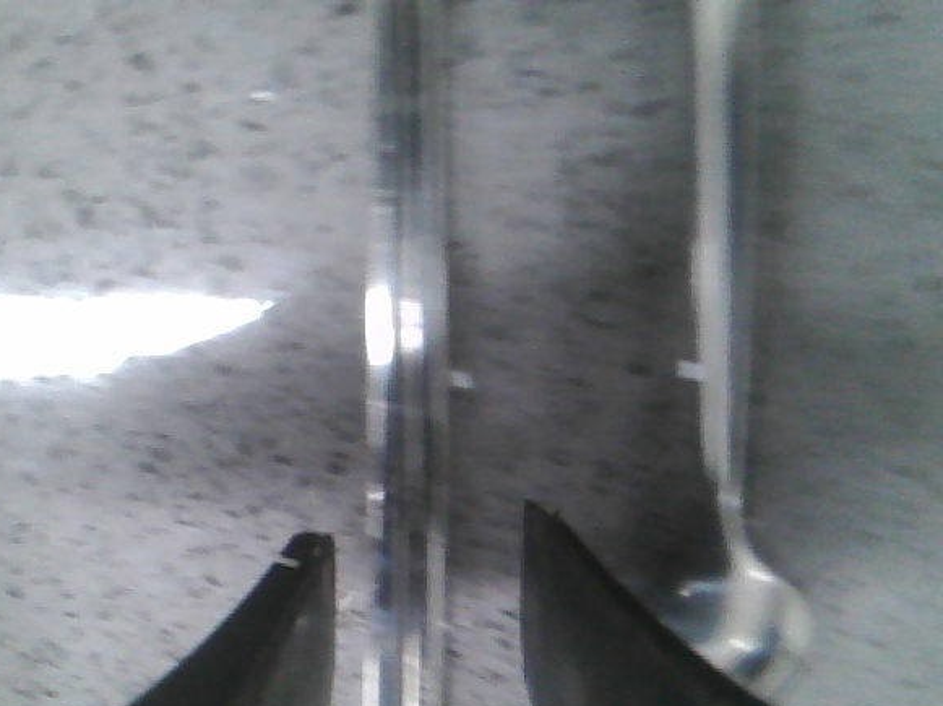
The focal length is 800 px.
### Determine how far the end effector tips are from the paired chopsticks near [404, 325].
~0.043 m

### Is the spoon near [724, 325] beyond where the jaws end up after a 0.01 m advance along their pointing direction? Yes or no?
yes

### To center the spoon near [724, 325] on the gripper's axis, what sideways and vertical motion is required?
right by 0.049 m, up by 0.030 m

